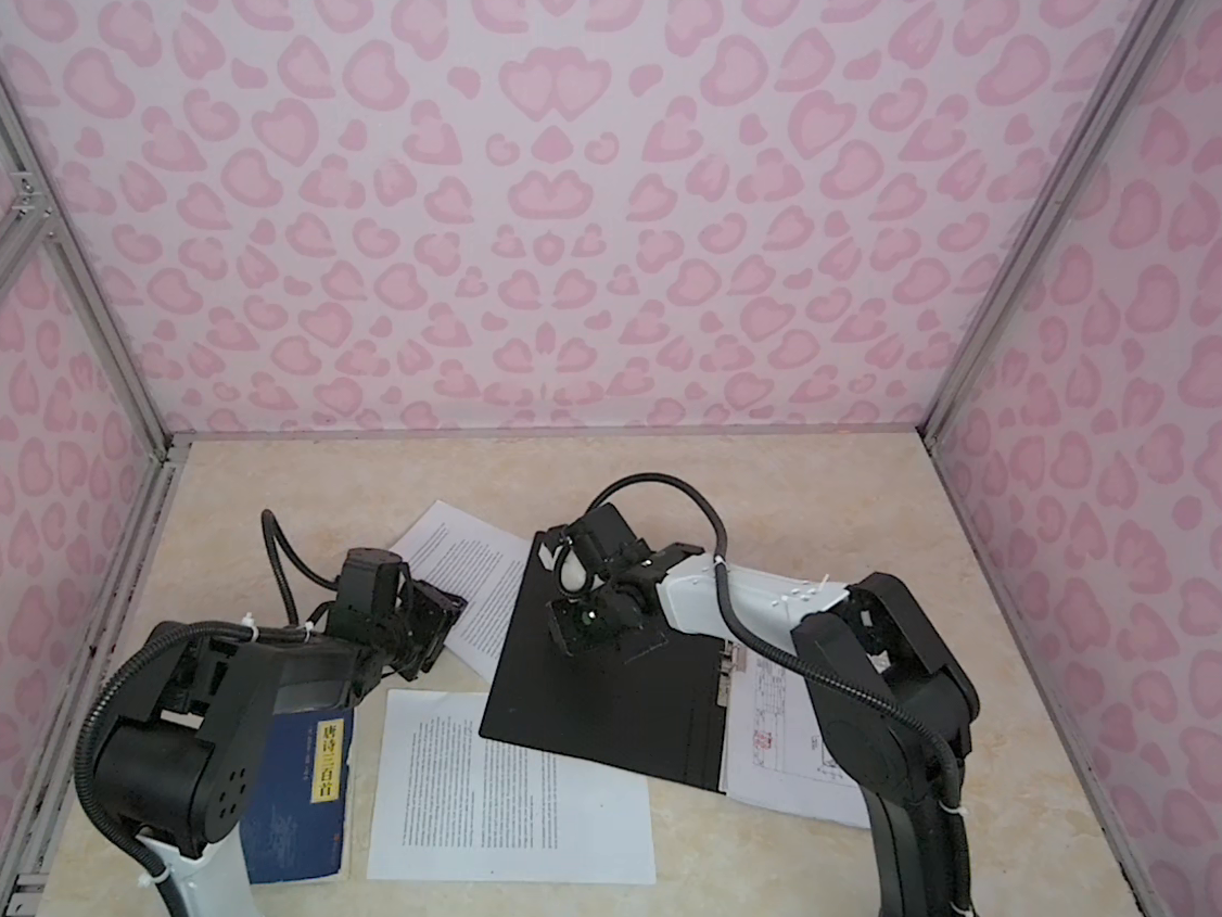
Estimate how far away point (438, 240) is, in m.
1.027
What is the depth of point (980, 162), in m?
0.947
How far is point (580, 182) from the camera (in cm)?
97.5
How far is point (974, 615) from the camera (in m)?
1.028
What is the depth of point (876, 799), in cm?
58.5
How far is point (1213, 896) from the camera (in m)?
0.794
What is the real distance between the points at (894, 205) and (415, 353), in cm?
64.4
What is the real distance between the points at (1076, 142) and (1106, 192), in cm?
6.6
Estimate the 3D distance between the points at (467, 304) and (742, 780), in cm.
68.3
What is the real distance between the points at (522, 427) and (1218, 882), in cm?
95.2
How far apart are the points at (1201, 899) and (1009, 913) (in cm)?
19.5
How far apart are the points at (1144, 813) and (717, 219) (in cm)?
82.1
